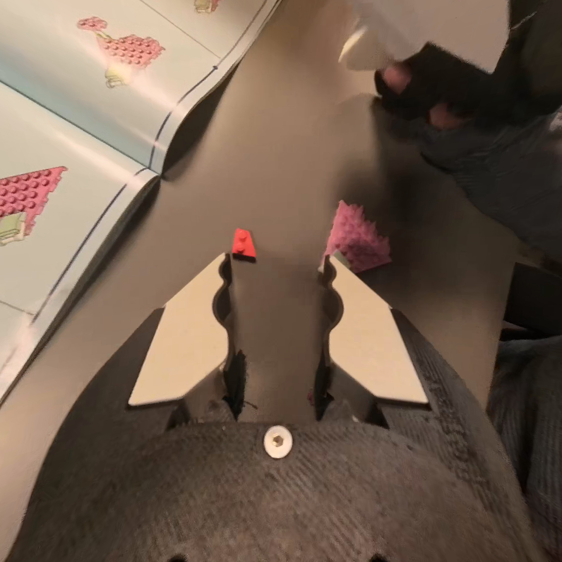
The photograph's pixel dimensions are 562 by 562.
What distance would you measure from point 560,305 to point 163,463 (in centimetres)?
54.0

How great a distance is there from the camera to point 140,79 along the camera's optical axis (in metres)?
0.13

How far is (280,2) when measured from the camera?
0.597 ft

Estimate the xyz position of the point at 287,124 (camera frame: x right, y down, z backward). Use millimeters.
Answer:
(5, -116, -174)

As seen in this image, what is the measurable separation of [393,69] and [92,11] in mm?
170

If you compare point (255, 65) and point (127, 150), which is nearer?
point (127, 150)

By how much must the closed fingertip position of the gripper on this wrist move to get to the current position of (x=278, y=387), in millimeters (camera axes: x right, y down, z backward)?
(-2, 85, -2)

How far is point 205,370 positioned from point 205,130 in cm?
15.5

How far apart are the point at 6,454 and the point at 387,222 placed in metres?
0.27

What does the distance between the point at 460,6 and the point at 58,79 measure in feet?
0.60

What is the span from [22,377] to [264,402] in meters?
0.13

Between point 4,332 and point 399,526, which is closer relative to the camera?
point 399,526

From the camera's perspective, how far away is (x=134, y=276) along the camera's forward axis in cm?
13.6

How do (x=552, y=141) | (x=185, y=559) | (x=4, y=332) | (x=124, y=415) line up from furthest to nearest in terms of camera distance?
(x=552, y=141)
(x=4, y=332)
(x=124, y=415)
(x=185, y=559)

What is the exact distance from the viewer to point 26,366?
117mm

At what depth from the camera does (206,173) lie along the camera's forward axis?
0.15m

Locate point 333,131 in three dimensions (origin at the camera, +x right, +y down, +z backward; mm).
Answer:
(41, -118, -186)

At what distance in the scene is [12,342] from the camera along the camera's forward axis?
113mm

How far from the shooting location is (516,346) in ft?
0.94

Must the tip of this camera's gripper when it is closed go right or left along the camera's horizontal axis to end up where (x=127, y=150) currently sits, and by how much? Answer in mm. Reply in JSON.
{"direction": "left", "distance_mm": 90}

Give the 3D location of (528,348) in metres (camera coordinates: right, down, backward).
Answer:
(0.281, 0.077, -0.268)

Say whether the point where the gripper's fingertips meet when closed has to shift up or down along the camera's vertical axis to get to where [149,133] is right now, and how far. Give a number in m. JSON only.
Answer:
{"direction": "up", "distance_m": 0.068}

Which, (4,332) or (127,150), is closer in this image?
(4,332)

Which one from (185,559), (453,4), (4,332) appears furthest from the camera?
(4,332)

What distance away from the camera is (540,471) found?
18.1 centimetres

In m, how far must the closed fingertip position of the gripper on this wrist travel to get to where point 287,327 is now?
0.05

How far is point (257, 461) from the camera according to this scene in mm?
47
